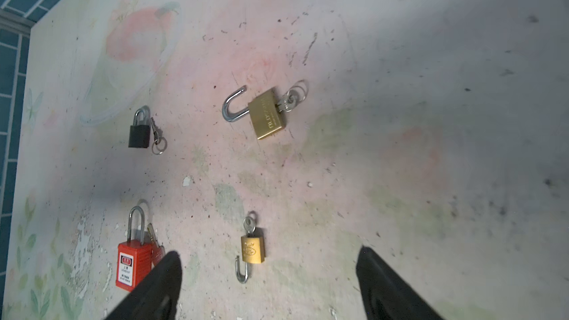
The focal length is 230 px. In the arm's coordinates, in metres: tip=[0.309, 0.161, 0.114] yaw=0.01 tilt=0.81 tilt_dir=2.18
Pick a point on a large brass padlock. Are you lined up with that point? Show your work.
Large brass padlock: pixel (266, 118)
Where the gripper would land if lowered vertically: (328, 220)
Error right in the image ≈ -0.049 m
Error up in the image ≈ 0.080 m
Image right, in the arm's axes = (cos(yaw), sin(yaw)) = (cos(0.01), sin(0.01)) = (1.000, 0.010)
Image up, in the arm's axes = (-sin(yaw), cos(yaw)) = (-0.010, 1.000)
Move = error right × image right + error up × image up = -0.049 × (1.000, 0.010) + 0.080 × (-0.010, 1.000) = (-0.050, 0.080) m
New position = tip + move = (0.309, 0.161) + (-0.050, 0.080) = (0.259, 0.241) m
Distance to move = √((-0.050)² + 0.080²) = 0.094 m
Lined up (within 0.02 m)? 0.094 ≥ 0.02, so no
